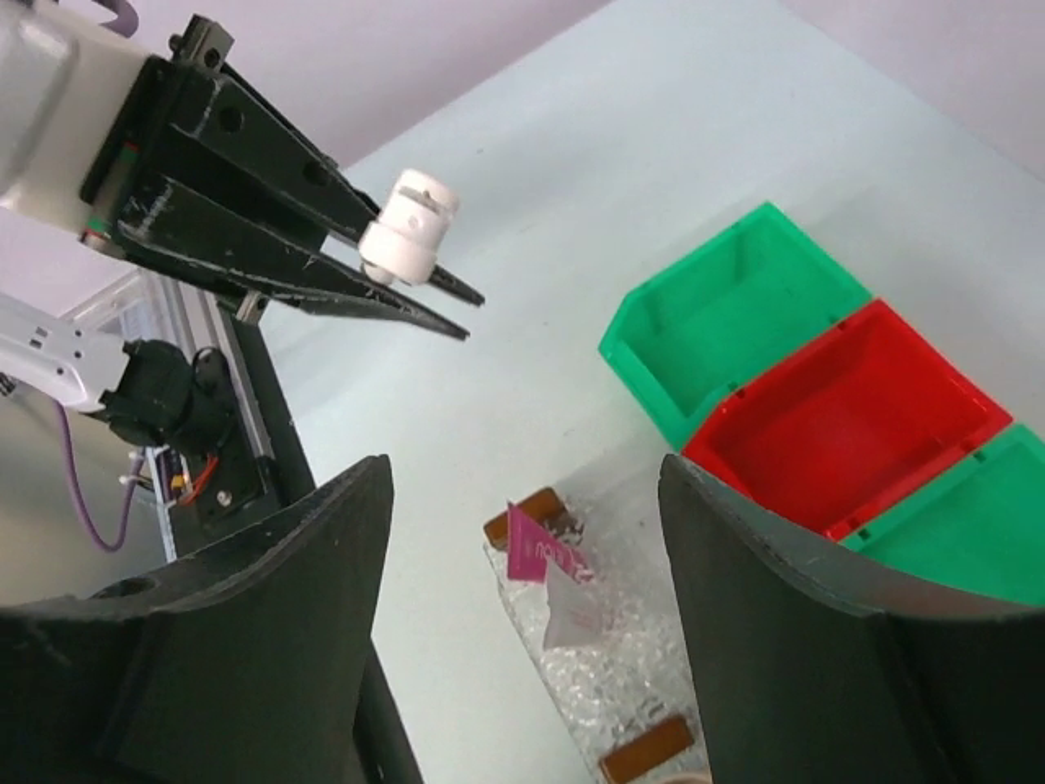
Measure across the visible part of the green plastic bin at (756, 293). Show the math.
True size ≈ 18.8 cm
Edge pixels: (630, 389), (815, 245)
Size in pixels = sqrt((815 - 630)^2 + (389 - 245)^2) = 234 px
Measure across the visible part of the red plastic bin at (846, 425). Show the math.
True size ≈ 12.3 cm
Edge pixels: (792, 355), (893, 504)
Size in pixels = sqrt((893 - 792)^2 + (504 - 355)^2) = 180 px
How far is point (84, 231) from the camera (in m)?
0.204
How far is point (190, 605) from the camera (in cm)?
6.7
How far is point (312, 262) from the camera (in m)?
0.234
